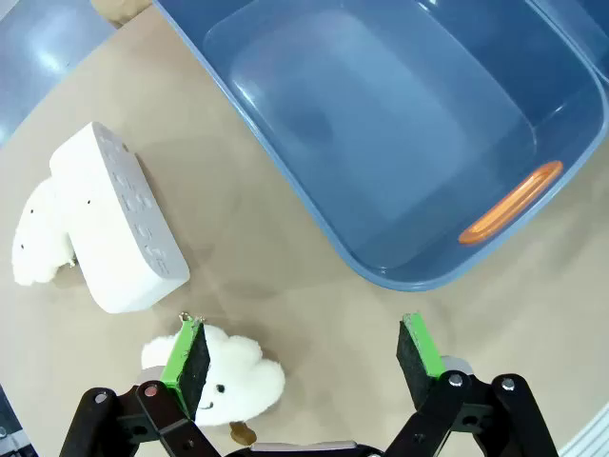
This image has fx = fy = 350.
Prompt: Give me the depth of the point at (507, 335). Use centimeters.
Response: 22.2 cm

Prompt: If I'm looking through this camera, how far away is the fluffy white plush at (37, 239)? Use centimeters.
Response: 23.2 cm

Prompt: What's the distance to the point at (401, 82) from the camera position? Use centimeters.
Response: 24.6 cm

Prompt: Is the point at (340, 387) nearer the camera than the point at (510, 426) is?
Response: No

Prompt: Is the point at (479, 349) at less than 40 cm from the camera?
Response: Yes

